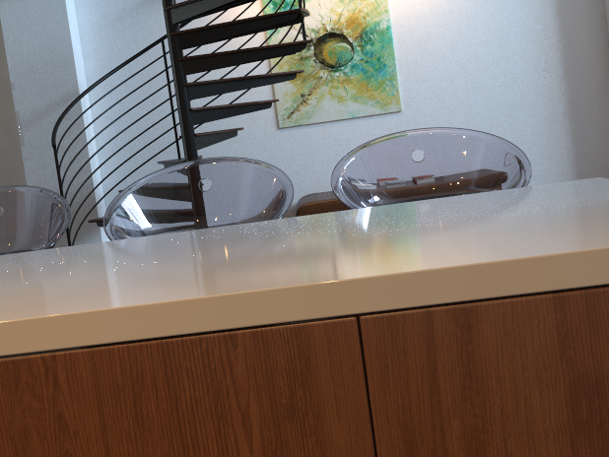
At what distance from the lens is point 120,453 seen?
1.25 meters

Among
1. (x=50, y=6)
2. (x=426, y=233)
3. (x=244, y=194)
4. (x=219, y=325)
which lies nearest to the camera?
(x=219, y=325)

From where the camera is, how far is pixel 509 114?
307 inches

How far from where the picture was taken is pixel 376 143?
2583 millimetres

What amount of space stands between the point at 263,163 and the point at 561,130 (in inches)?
229

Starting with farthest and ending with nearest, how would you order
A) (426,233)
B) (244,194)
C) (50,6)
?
(50,6) > (244,194) > (426,233)

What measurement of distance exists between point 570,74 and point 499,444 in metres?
7.01

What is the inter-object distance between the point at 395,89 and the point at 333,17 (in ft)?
2.75

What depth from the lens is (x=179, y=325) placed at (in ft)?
4.02

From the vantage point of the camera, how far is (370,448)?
1246 millimetres

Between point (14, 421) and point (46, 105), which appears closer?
point (14, 421)

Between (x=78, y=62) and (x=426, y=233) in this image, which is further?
(x=78, y=62)

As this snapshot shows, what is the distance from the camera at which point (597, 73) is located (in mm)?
7744

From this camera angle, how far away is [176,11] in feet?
20.3

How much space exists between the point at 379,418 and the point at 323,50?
22.1ft

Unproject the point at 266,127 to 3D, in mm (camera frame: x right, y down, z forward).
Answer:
(-342, -909, 7827)

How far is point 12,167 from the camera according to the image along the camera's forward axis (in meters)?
7.89

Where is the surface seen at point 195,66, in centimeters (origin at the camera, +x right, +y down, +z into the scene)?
(-79, -118, 630)

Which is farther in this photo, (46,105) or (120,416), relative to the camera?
(46,105)

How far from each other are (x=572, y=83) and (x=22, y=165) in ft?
16.3

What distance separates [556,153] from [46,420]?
281 inches

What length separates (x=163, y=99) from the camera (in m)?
7.80

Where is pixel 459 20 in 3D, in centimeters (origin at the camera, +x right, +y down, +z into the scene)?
(135, -182, 770)
